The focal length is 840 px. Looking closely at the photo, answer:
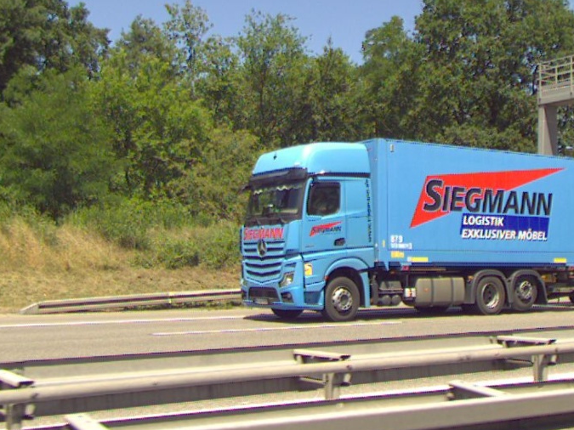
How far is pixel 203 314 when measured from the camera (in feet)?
60.4

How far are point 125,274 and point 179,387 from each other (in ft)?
66.8

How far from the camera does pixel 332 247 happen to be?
1913cm

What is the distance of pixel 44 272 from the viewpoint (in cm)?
2378

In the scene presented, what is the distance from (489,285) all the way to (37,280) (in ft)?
40.4

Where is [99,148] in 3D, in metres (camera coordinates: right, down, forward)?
(-7.58, -2.58, 33.39)

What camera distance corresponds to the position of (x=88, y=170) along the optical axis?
110 feet

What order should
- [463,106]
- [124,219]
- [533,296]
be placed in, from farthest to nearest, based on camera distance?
[463,106], [124,219], [533,296]

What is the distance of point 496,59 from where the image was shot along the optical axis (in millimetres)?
45458

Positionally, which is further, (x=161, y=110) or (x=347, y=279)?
(x=161, y=110)

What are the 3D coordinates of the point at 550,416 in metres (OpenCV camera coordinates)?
(1.26, 0.93, 4.09)

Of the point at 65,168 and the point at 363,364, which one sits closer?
the point at 363,364

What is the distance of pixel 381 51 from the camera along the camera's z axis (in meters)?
54.0

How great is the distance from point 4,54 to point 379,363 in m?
37.9

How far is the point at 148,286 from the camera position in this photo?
23.1m

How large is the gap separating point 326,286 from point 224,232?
9.18 meters

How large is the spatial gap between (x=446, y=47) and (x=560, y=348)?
1732 inches

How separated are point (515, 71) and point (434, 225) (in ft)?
116

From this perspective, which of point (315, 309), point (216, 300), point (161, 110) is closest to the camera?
point (315, 309)

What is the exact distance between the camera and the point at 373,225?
19276 mm

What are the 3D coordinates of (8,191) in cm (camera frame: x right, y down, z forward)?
(-1085, -86, 3192)

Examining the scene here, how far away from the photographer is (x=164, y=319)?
17.1 metres

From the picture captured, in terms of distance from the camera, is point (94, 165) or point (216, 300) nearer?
point (216, 300)
